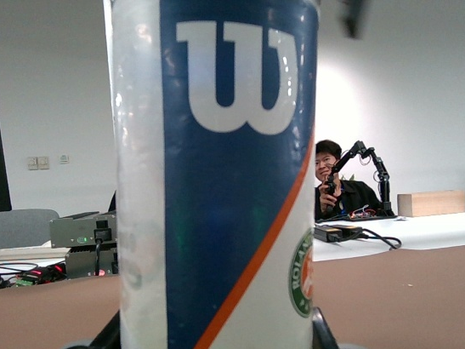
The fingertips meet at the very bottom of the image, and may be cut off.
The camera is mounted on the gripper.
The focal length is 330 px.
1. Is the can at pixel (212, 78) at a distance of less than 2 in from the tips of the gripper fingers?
No.
